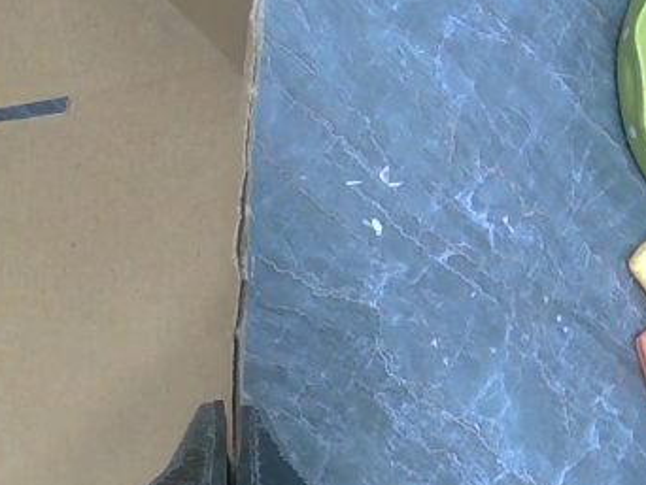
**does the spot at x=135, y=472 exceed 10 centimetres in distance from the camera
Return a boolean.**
True

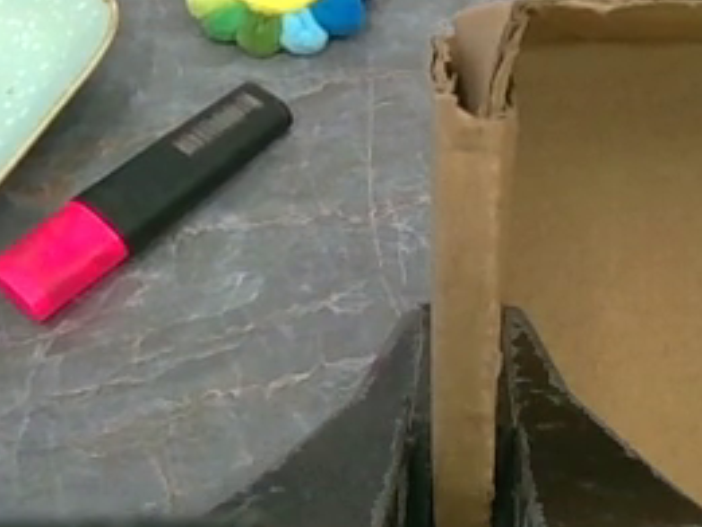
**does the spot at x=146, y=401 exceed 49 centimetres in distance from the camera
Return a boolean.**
False

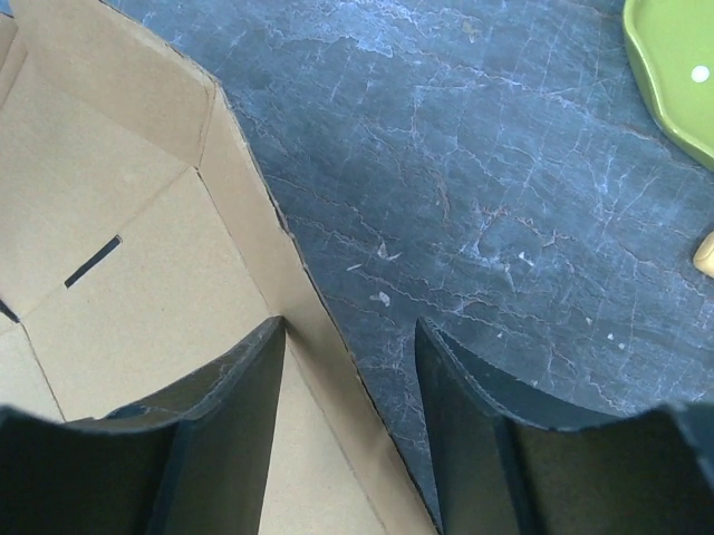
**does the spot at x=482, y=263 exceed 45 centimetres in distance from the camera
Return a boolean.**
False

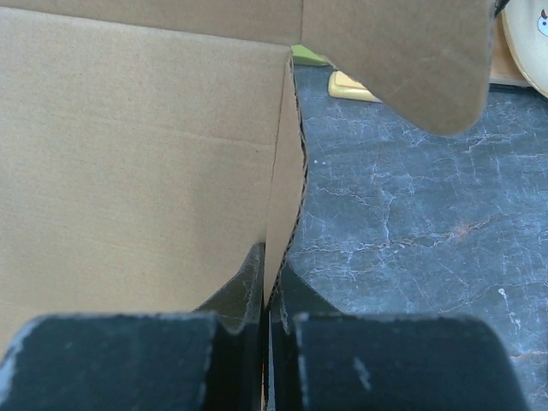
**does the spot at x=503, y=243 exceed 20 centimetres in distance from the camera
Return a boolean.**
True

